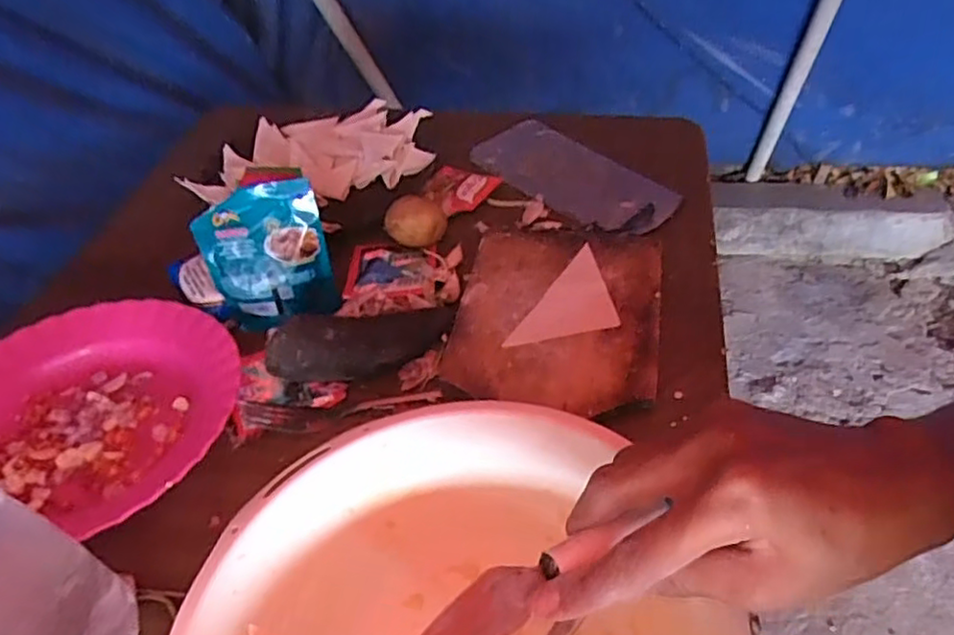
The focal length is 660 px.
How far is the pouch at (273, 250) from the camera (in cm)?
51.6
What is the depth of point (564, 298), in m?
0.543
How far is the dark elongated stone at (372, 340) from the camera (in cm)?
49.8
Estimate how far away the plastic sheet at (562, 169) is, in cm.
67.6
